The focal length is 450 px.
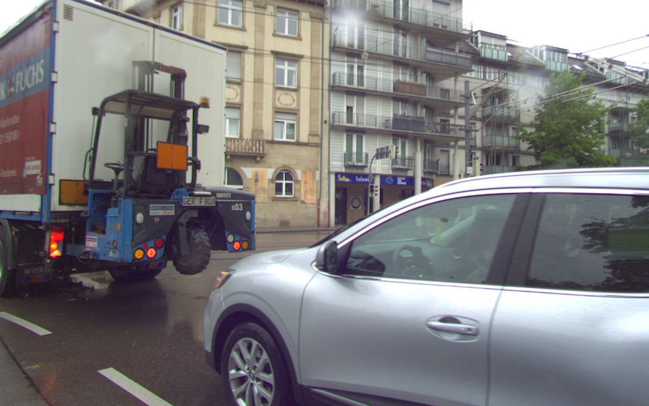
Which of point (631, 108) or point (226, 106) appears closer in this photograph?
point (226, 106)

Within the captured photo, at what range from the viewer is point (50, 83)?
5.37m

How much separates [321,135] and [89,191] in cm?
2667

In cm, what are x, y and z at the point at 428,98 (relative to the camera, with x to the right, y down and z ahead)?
(806, -791, 3473)

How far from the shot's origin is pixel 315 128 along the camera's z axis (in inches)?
1235

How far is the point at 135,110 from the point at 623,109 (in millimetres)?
57018

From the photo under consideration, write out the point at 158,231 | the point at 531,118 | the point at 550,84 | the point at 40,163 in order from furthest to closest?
the point at 531,118 > the point at 550,84 > the point at 40,163 > the point at 158,231

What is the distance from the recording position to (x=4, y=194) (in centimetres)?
645

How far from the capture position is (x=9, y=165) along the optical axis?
6371 mm

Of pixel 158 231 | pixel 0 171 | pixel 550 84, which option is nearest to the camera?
pixel 158 231

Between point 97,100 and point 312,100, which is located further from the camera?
point 312,100

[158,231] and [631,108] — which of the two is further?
[631,108]

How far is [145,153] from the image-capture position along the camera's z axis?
16.1 feet

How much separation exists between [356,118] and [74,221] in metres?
28.7

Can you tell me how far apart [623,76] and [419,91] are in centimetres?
1989

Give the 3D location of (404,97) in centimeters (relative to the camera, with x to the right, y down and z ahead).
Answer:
(618, -785, 3439)

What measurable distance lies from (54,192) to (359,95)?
2916 centimetres

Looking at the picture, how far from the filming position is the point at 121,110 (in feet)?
17.9

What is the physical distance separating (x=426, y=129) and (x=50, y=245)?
32849mm

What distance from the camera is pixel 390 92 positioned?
34.1 meters

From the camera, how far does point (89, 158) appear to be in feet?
18.4

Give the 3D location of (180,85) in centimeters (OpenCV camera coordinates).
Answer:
(-204, -162, 640)

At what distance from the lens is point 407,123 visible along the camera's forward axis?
34.2 m
